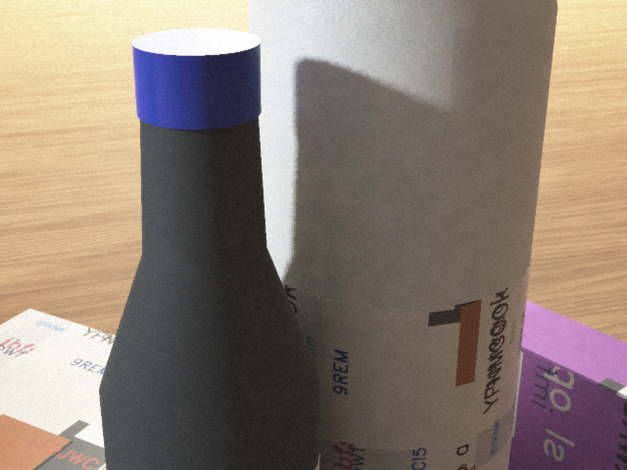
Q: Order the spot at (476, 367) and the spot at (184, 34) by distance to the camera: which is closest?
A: the spot at (184, 34)
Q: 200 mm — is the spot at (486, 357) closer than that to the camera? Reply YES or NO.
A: NO
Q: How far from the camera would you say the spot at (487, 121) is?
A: Its depth is about 245 mm.
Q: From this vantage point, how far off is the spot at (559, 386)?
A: 356 mm, roughly.
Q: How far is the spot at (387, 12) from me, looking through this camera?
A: 231 mm.
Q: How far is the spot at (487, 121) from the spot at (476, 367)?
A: About 75 mm.
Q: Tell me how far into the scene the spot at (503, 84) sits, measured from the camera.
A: Roughly 243 mm.
